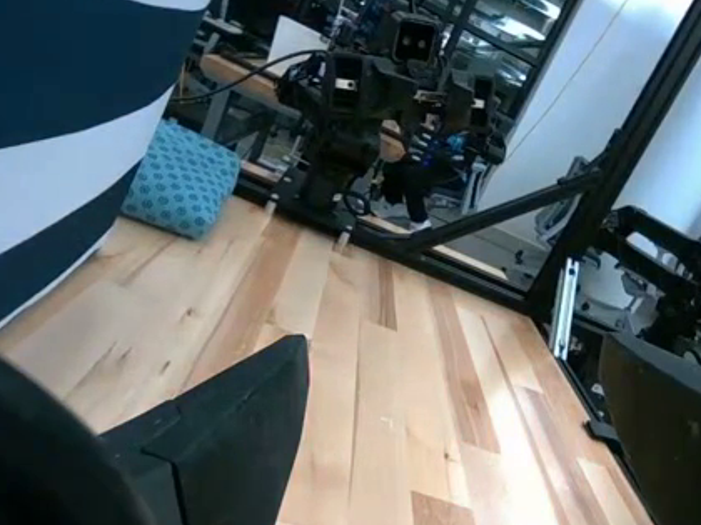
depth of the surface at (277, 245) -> 26.1 in
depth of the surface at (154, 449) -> 2.5 in
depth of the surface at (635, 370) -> 3.4 in
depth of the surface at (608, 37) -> 166.9 in
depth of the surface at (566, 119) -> 177.8 in
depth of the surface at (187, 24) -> 11.5 in
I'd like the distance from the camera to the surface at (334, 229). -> 30.0 in
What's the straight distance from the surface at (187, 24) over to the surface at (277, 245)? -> 15.2 in
